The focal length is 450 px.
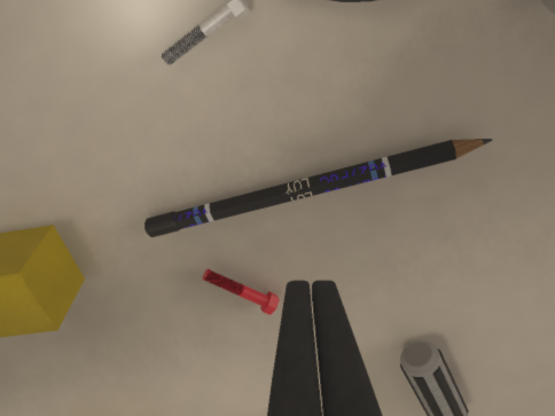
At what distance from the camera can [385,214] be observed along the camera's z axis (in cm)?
19.7

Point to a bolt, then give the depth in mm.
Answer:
(244, 291), 216 mm

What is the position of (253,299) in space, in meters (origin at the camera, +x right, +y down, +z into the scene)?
(-0.011, 0.044, 0.218)

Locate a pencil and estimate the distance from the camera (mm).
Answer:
(312, 186), 180 mm

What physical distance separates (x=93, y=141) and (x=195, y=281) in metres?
0.082

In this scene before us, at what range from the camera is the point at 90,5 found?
15.1cm

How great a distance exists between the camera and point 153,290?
0.226 metres

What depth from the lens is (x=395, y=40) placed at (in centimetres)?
15.6

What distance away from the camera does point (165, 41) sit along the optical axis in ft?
0.517

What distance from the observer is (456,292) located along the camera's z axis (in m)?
0.223

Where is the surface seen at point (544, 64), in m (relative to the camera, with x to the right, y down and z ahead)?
(0.093, -0.050, 0.160)

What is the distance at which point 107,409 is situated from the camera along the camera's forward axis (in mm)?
286

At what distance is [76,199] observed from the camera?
196 millimetres

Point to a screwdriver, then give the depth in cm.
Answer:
[438,394], 23.6 cm

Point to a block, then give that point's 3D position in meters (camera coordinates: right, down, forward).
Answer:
(17,282), at (-0.103, 0.029, 0.178)

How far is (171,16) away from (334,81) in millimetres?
61

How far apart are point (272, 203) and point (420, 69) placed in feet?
0.244
